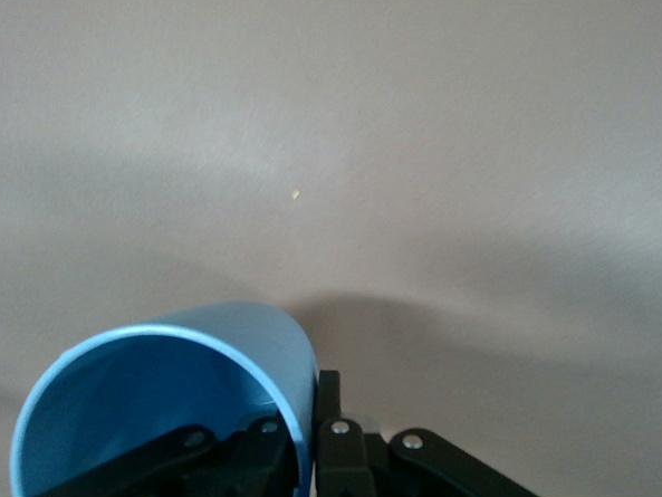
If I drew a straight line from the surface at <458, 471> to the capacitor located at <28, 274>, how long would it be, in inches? Can't see any capacitor.
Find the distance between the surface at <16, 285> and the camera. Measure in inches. 11.3
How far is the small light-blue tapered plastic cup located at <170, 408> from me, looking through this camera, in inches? 7.1
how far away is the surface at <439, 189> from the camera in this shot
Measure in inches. 9.2
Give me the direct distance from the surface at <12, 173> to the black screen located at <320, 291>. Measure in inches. No black screen in this image.
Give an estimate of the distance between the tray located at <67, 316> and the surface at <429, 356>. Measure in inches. Not in frame.
